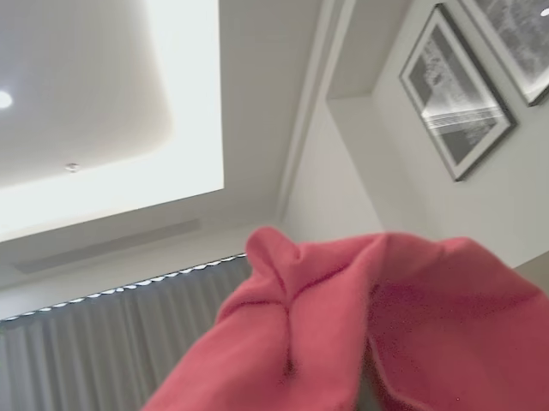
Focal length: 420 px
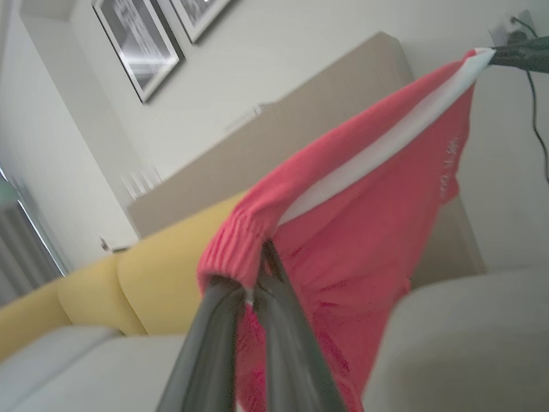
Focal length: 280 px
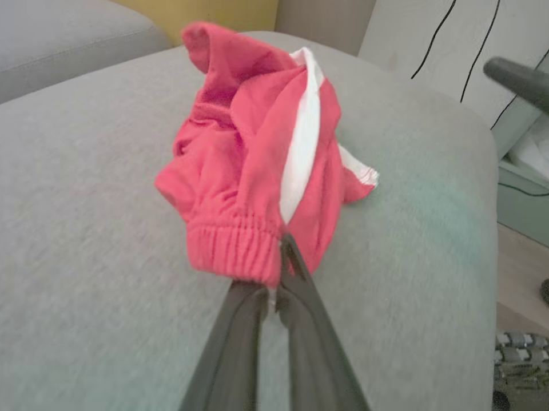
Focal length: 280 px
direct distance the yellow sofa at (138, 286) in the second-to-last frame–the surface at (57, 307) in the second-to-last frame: 1.40 metres
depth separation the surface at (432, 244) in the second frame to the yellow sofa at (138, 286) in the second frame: 0.36 metres
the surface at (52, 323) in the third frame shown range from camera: 0.13 metres
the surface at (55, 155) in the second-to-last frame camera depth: 1.83 metres
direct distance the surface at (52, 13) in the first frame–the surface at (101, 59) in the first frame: 0.30 metres
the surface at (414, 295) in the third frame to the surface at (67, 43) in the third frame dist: 0.62 metres
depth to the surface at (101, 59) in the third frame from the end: 2.15 metres
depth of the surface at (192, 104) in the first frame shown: 2.57 metres
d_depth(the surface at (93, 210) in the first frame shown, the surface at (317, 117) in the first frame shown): 0.58 metres
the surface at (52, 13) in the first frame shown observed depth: 1.89 metres
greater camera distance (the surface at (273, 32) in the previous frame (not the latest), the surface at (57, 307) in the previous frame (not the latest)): the surface at (57, 307) in the previous frame (not the latest)
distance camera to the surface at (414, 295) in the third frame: 0.19 metres
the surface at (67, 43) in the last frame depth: 0.46 metres
